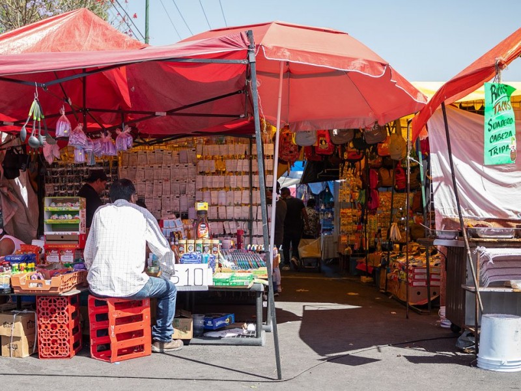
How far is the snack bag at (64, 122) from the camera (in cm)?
685.5
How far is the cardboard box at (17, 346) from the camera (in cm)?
585.5
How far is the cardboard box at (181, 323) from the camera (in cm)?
635.2
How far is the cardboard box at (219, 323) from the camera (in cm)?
672.3
